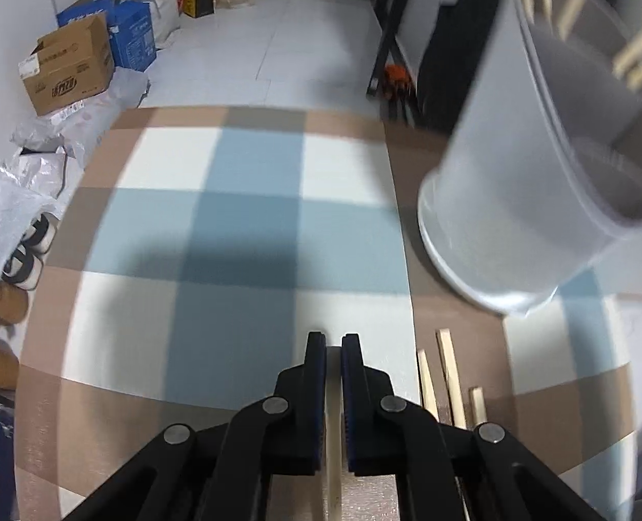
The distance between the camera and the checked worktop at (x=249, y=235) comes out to 17.4 cm.
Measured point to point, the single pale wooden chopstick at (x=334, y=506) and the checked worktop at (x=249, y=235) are 14.2 cm apart.
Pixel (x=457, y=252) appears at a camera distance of 15.6 cm.
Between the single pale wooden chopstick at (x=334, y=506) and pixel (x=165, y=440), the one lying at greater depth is the single pale wooden chopstick at (x=334, y=506).
